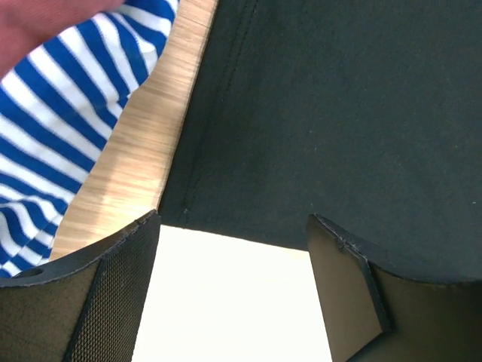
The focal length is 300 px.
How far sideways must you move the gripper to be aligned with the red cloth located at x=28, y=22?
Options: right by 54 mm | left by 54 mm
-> left by 54 mm
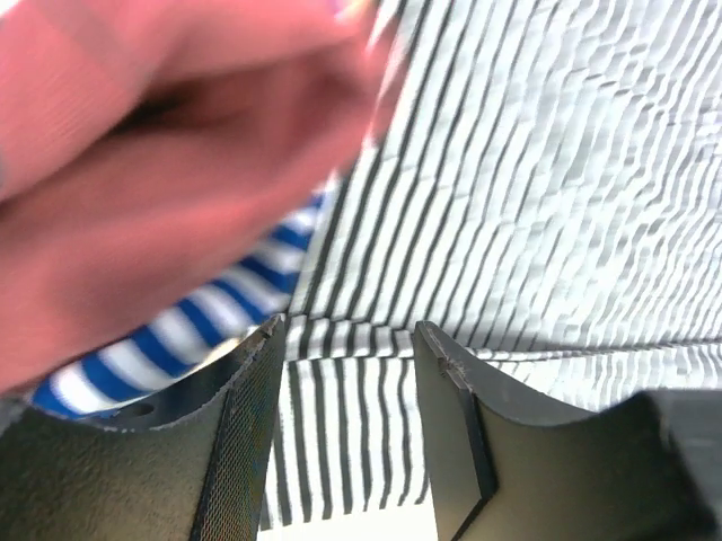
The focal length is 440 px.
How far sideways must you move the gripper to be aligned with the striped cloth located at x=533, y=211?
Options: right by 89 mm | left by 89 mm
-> right by 89 mm
